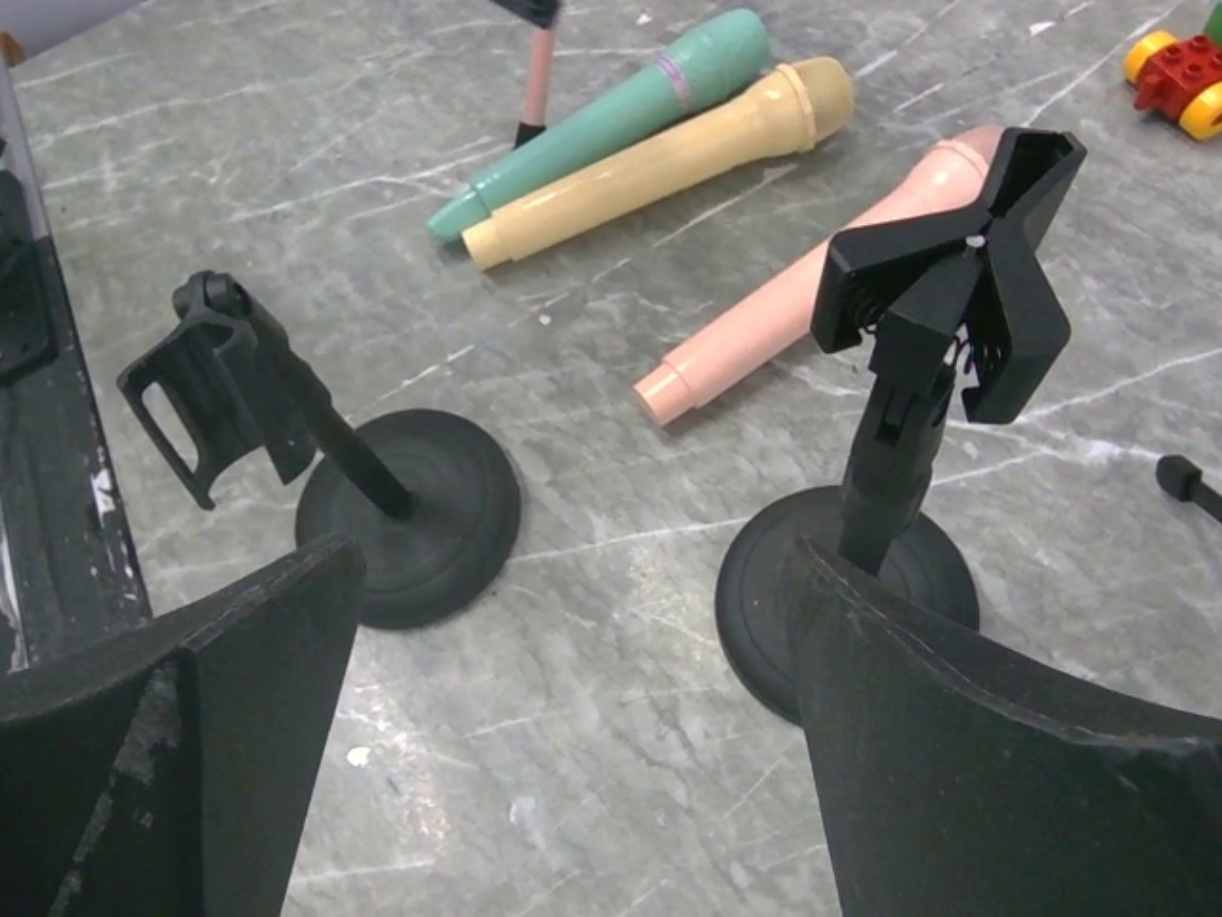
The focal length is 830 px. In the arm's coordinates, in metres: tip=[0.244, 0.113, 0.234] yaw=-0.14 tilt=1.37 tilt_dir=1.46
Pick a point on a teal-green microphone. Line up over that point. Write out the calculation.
Teal-green microphone: pixel (718, 56)
Where the gripper would land: (675, 757)
Error right in the image ≈ 0.048 m
Error up in the image ≈ 0.385 m
Image right, in the arm's axes = (cos(yaw), sin(yaw)) = (cos(-0.14), sin(-0.14)) = (0.990, -0.140)
Image up, in the arm's axes = (-sin(yaw), cos(yaw)) = (0.140, 0.990)
Move = error right × image right + error up × image up = 0.048 × (0.990, -0.140) + 0.385 × (0.140, 0.990) = (0.101, 0.374) m
New position = tip + move = (0.244, 0.113) + (0.101, 0.374) = (0.345, 0.487) m
Distance to move = √(0.101² + 0.374²) = 0.387 m
Already lined up (within 0.02 m)? 0.387 ≥ 0.02, so no
